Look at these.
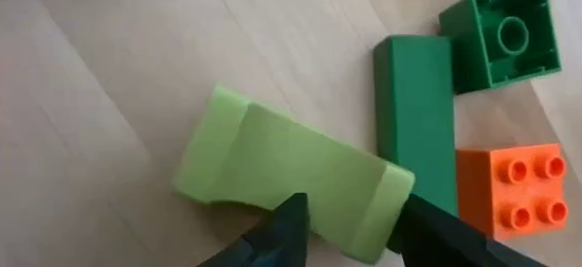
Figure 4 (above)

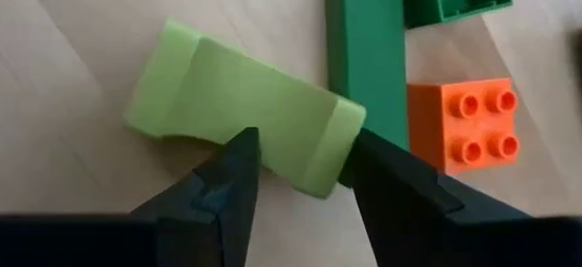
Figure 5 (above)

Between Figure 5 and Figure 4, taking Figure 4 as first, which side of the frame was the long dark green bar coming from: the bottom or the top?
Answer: The bottom.
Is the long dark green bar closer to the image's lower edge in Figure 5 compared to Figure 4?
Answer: No.
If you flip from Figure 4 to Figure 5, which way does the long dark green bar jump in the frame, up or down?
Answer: Up.
